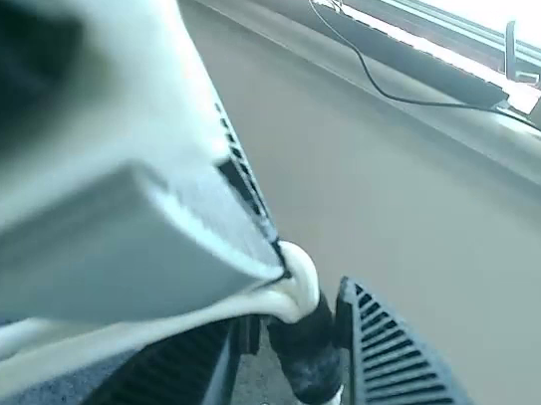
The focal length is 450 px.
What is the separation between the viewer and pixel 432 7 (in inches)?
31.65

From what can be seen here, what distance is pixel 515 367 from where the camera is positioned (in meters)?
0.389

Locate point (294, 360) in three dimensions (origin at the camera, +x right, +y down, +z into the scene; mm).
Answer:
(6, 42, 119)

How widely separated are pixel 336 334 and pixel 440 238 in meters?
0.325

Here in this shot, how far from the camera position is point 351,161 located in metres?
0.455

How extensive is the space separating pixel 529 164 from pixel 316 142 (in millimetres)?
204

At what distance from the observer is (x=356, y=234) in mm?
461

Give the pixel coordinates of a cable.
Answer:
[387, 95]

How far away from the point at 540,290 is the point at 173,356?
0.372 meters

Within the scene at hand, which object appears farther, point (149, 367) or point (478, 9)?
point (478, 9)

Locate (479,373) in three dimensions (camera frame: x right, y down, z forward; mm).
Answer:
(193, 158, 406)

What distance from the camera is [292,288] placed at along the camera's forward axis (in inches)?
4.40

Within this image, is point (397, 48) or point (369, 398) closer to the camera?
point (369, 398)

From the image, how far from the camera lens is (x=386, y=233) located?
44.3 centimetres

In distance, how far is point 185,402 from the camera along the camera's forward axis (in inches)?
3.32

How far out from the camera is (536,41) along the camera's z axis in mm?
713

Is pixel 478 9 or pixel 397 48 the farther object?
pixel 478 9

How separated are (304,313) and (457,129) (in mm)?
313
